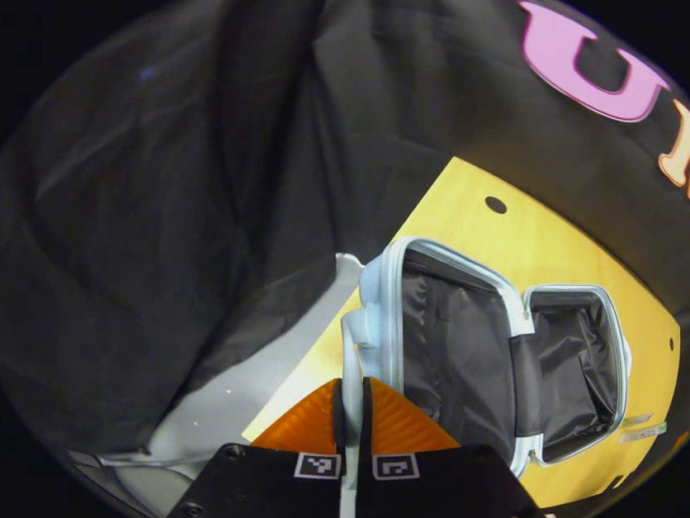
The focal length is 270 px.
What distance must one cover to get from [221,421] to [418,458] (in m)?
1.020

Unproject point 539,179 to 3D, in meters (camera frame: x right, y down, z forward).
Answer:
(0.368, -0.183, 0.386)

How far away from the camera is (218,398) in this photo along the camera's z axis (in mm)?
770

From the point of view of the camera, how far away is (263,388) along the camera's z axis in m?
0.807

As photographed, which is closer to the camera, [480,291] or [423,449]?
[423,449]

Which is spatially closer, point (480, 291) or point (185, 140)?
point (480, 291)

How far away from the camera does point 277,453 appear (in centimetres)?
5.9

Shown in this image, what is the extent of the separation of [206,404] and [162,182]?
876 mm

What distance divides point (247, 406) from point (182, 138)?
93.5 cm

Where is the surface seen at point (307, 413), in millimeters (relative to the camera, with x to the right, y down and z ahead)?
(-17, 73, 93)

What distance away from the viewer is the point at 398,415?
0.089 metres

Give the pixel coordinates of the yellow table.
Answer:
[557, 247]

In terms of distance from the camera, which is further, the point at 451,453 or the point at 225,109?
the point at 225,109

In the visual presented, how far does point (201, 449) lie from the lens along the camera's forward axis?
630 millimetres

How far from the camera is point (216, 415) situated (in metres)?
0.730

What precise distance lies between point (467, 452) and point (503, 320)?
231 mm

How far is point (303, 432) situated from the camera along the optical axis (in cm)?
7.8

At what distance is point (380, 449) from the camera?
0.068 m
